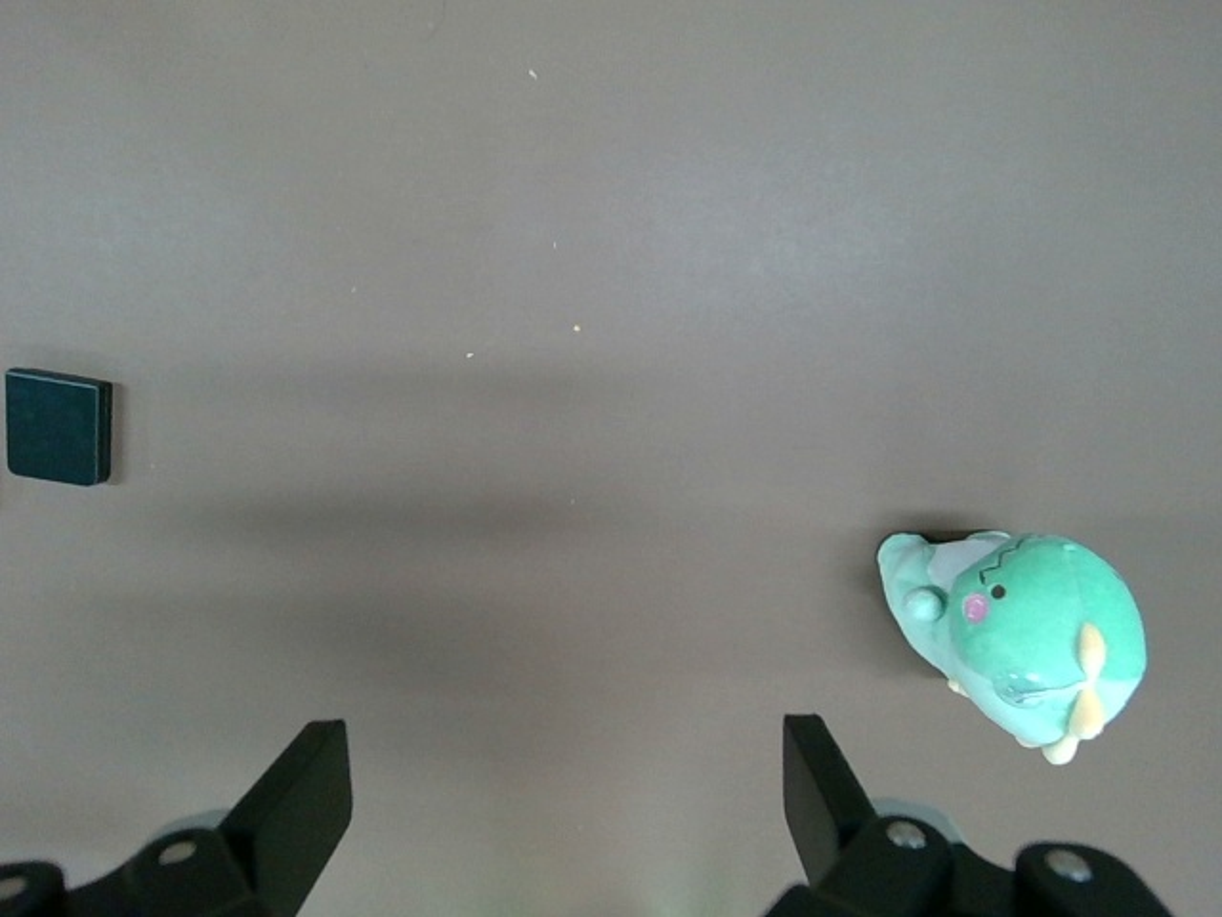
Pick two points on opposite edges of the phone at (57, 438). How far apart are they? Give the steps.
True size ≈ 8.6 cm
Endpoints: (55, 483), (60, 374)
Apparent size = √((60 - 55)² + (483 - 374)²) = 109 px
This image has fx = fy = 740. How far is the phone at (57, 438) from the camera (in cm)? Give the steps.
Depth = focal length × true size / apparent size = 740 × 8.6 / 109 = 58.4 cm
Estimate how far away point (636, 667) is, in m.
0.608
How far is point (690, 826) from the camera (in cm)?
63.9
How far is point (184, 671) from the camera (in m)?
0.626
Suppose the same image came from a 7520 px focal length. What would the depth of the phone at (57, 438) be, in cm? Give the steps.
Depth = focal length × true size / apparent size = 7520 × 8.6 / 109 = 593.3 cm
